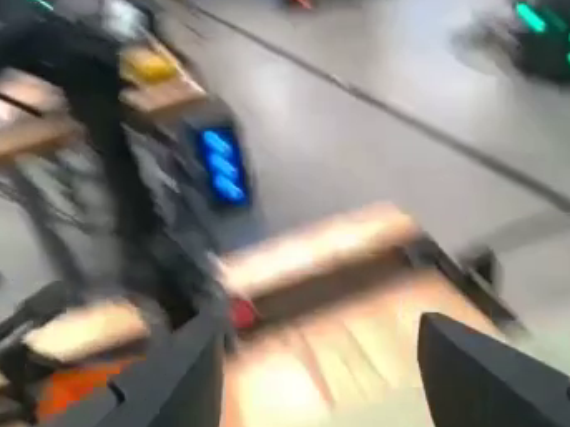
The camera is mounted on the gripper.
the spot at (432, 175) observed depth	2.70 meters
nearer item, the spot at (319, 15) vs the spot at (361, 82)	The spot at (361, 82)
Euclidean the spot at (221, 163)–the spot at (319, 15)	3.78 meters
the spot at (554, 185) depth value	2.45 meters
